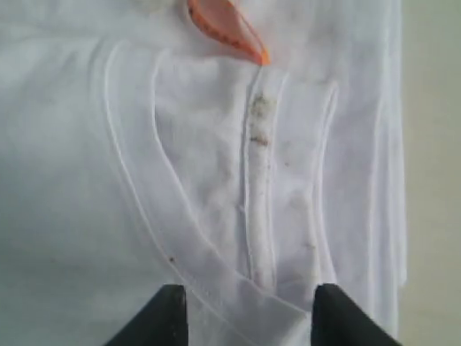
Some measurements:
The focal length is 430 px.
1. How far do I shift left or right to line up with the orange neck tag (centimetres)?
1.0 cm left.
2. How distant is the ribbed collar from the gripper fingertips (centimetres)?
I estimate 7.3 cm.
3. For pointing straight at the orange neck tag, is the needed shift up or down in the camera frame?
In the picture, up.
